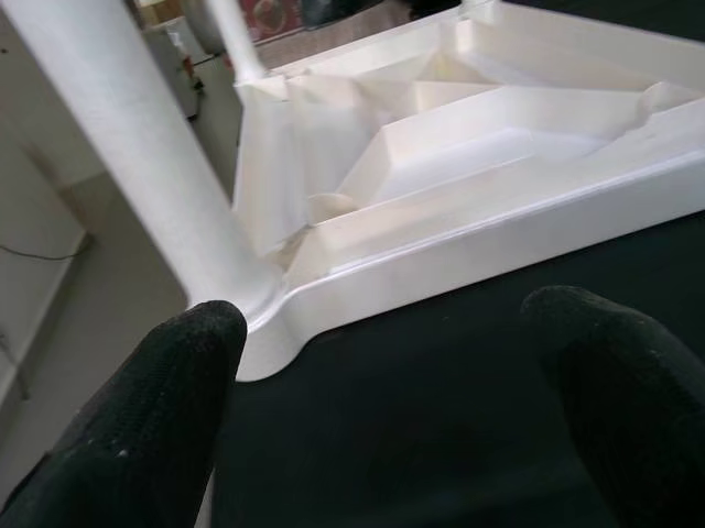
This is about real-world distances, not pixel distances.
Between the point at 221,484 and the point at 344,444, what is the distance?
58 mm

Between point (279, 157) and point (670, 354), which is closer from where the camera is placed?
point (670, 354)

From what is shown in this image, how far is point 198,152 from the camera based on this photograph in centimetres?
18.9

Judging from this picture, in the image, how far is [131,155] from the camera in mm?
169

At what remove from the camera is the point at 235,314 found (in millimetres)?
96

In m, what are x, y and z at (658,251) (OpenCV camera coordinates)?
(0.156, -0.008, 0.234)

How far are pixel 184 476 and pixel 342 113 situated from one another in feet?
1.544

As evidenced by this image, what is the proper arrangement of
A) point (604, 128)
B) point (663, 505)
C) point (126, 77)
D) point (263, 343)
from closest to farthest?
point (663, 505) → point (126, 77) → point (263, 343) → point (604, 128)

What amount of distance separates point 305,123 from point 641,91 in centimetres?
30.4

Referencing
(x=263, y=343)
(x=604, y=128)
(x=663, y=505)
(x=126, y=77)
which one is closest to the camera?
(x=663, y=505)

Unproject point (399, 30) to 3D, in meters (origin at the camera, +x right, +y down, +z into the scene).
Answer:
(0.055, -0.316, 0.601)

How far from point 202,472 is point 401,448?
0.130 m

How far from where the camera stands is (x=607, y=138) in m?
0.308

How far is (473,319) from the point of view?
235 millimetres

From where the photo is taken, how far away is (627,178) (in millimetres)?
235

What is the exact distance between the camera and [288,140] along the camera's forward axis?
17.11 inches

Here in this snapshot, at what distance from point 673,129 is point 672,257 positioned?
86mm

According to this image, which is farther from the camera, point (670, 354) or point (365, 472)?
point (365, 472)

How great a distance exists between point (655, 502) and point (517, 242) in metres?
0.192

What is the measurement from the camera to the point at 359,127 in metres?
0.450

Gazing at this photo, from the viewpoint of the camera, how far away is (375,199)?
34.2 centimetres

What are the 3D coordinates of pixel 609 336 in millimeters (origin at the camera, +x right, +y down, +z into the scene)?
(40, 11, 72)

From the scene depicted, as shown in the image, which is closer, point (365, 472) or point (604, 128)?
point (365, 472)
